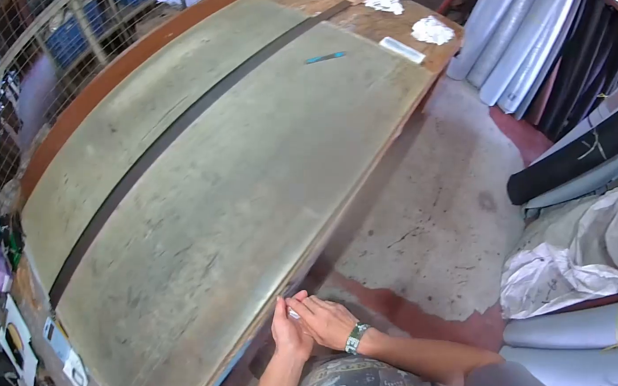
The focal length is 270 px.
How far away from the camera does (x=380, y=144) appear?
74.1 cm

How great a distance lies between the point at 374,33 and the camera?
0.962 meters

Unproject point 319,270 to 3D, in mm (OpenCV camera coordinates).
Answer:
(46, 396, 1355)

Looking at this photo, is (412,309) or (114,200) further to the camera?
(412,309)

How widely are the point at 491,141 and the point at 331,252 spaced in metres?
1.486

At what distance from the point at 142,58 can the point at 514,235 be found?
7.814 ft

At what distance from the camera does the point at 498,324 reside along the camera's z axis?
1213mm

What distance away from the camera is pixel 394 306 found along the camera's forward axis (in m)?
1.308

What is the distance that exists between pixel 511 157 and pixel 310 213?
1832 millimetres

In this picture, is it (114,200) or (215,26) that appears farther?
(215,26)

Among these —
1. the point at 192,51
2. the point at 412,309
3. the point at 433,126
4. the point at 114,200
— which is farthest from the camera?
the point at 433,126

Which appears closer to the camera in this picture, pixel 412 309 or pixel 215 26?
pixel 215 26

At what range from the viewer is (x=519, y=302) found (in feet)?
3.623

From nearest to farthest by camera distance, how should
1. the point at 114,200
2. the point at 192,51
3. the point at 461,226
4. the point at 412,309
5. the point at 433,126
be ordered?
the point at 114,200 → the point at 192,51 → the point at 412,309 → the point at 461,226 → the point at 433,126

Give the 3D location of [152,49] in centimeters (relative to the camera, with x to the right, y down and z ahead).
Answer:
(-77.6, -65.3, 101.3)

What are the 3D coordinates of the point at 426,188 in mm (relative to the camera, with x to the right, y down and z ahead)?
(713, -26, 1562)

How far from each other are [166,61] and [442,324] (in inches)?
72.93

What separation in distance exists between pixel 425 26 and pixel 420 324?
149.5 cm

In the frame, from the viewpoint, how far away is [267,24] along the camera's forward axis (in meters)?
0.979

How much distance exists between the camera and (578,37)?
107.3 cm

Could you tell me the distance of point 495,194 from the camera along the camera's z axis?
151.3 cm

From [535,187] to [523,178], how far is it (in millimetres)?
111

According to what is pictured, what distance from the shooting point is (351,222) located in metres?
1.457
